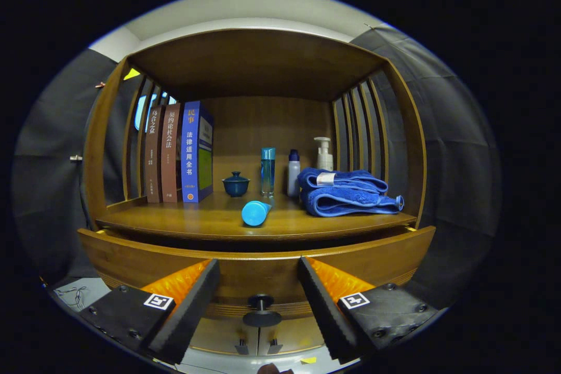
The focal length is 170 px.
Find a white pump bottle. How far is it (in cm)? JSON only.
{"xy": [323, 153], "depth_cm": 43.3}
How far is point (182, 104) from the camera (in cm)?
32.2
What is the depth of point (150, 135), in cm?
31.1
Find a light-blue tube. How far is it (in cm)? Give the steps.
Pixel: (256, 212)
Opposite edges: (242, 209), (266, 217)
Apparent span = √((266 - 242)² + (217 - 209)²) = 25 px
Real span ≈ 3.3 cm
Distance from the camera = focal length · real span / apparent span = 170 · 3.3 / 25 = 22.4 cm
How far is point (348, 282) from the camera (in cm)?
8.5
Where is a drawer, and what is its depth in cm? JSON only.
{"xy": [255, 262], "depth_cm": 12.9}
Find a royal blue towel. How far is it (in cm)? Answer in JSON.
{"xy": [346, 193], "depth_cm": 24.2}
